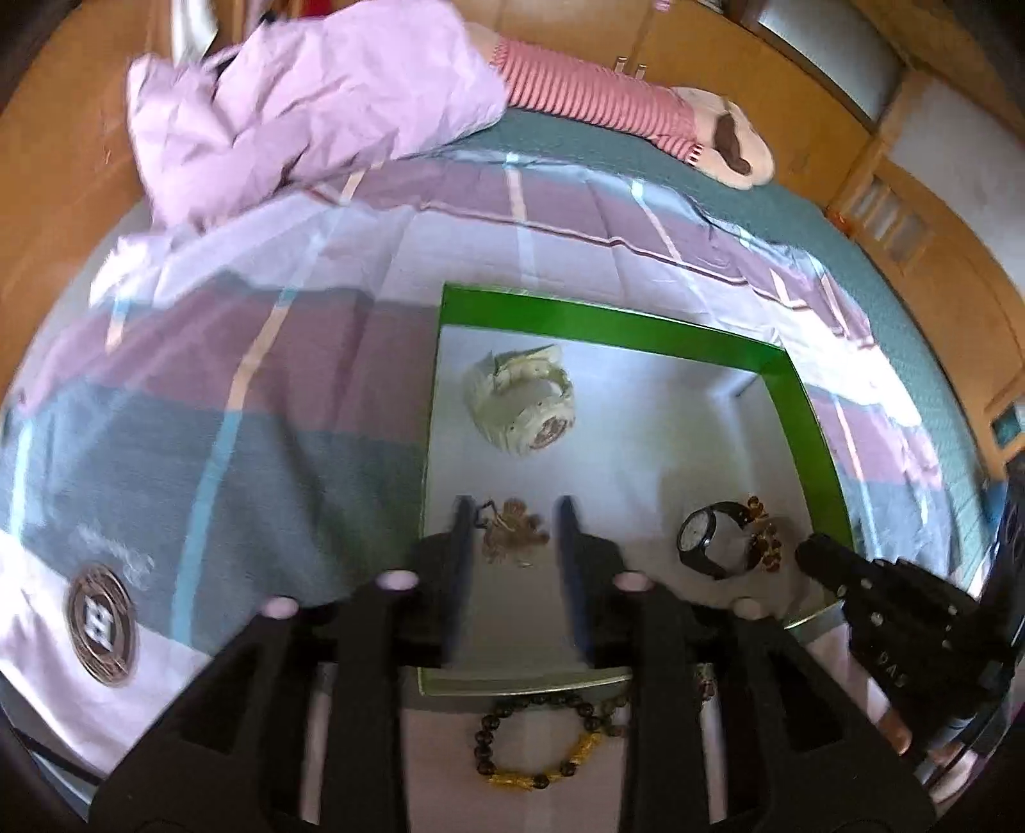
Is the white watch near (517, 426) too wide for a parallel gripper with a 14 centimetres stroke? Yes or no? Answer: No
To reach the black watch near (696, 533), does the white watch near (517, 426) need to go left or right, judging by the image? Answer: Right
